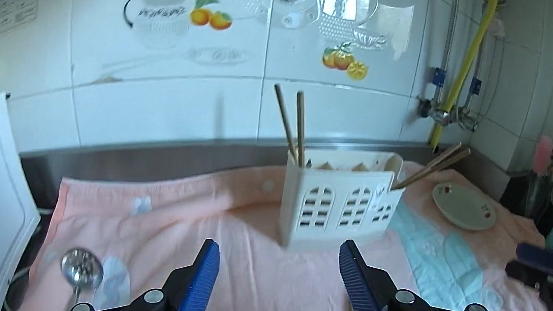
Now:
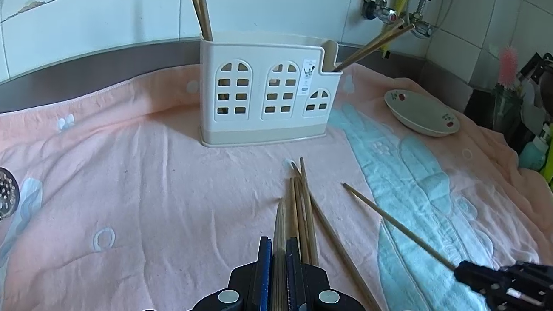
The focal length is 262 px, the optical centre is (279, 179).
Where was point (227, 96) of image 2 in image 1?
[310, 213]
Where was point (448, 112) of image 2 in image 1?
[486, 202]
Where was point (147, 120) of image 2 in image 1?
[226, 215]
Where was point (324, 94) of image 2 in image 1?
[388, 207]
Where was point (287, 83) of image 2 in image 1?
[361, 202]
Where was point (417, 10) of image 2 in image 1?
[465, 104]
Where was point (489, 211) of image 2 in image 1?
[513, 299]
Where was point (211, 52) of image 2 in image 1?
[302, 179]
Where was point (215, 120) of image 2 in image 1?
[297, 231]
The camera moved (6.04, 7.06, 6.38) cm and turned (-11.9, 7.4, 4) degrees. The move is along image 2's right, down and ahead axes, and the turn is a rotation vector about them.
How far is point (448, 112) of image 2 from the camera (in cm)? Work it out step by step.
Match in image 1: (486, 202)
Lens distortion: too large to triangulate
Depth ≈ 51.7 cm
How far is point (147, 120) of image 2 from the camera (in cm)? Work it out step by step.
Match in image 1: (226, 215)
Lens distortion: too large to triangulate
Depth ≈ 36.8 cm
